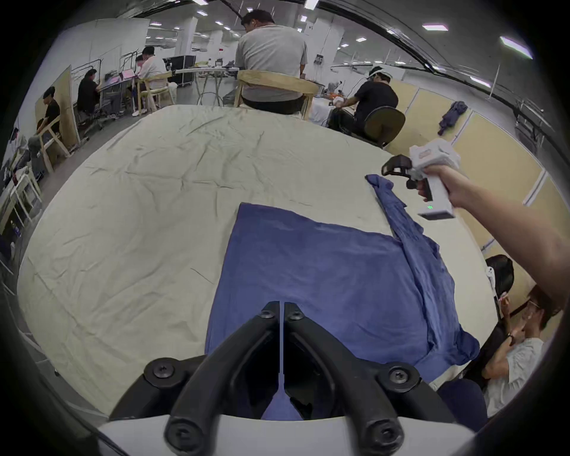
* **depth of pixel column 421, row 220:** 46.6 centimeters.
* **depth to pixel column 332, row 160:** 53.2 centimeters.
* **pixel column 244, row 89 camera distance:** 82.9 centimeters.
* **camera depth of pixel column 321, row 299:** 23.1 centimeters.
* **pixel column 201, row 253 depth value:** 22.9 centimeters.
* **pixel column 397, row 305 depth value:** 24.7 centimeters.
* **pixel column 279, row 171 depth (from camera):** 40.5 centimeters.
